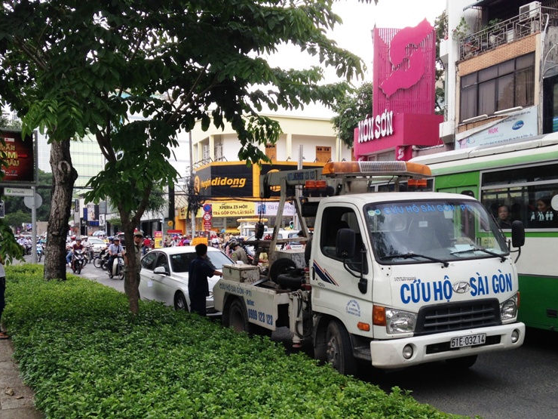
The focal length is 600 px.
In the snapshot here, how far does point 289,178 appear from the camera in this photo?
846 centimetres

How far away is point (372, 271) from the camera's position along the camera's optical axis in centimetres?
593

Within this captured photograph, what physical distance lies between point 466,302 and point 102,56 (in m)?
4.79

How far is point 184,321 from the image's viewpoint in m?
8.07

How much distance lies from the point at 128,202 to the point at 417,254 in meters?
3.47

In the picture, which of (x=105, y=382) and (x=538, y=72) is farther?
(x=538, y=72)

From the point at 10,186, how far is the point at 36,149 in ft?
4.16

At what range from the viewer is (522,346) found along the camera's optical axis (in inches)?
332

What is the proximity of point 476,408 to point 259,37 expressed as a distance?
5.06 meters

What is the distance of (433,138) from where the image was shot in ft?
89.2

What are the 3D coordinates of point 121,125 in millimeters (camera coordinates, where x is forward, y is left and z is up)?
(7491, 1955, 1037)

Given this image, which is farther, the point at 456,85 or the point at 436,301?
the point at 456,85

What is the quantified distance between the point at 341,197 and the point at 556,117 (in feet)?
47.6

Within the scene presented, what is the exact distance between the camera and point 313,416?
414cm

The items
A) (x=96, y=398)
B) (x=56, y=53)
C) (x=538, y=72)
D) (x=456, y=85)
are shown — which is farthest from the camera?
(x=456, y=85)

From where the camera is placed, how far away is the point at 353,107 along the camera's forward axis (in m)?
33.1

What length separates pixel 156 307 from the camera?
9349 mm

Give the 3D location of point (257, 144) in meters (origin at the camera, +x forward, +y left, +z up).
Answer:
(10.11, 0.36, 1.09)

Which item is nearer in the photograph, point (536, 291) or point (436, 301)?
point (436, 301)

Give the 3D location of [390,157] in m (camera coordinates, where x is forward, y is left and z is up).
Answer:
(28.84, -5.43, 2.52)

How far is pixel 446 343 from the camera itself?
5760 millimetres

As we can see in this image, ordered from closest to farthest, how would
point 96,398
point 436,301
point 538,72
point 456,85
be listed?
1. point 96,398
2. point 436,301
3. point 538,72
4. point 456,85

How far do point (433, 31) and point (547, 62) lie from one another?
8.08 meters
